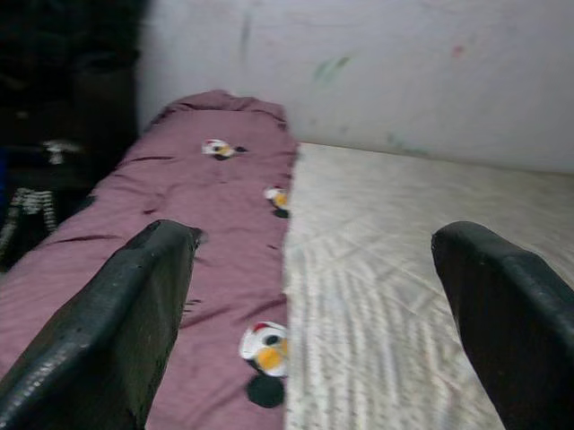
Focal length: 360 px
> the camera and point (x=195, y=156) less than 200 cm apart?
yes
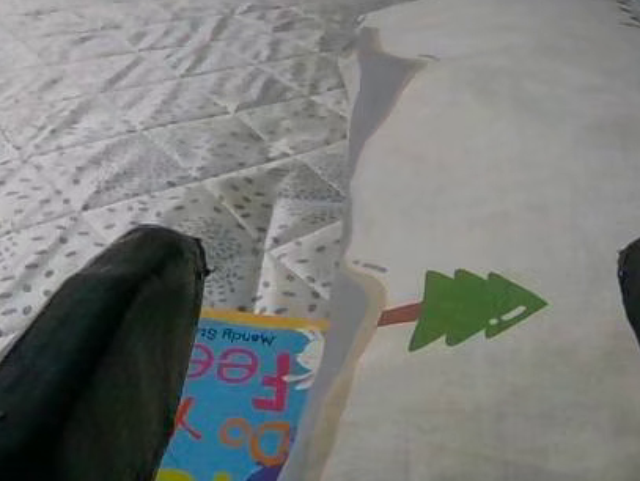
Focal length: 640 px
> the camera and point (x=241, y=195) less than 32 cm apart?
no
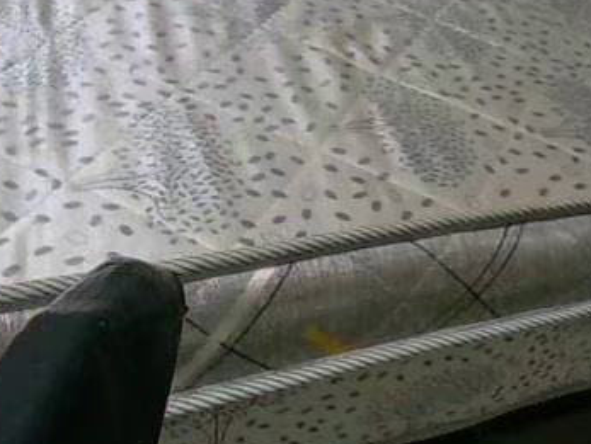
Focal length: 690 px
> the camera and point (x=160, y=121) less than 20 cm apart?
no
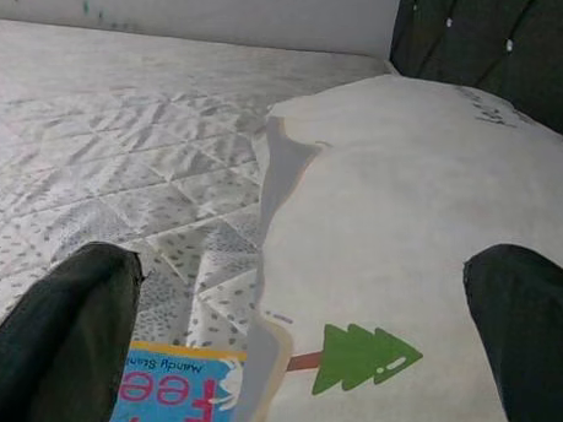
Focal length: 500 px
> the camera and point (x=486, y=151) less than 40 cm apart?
yes
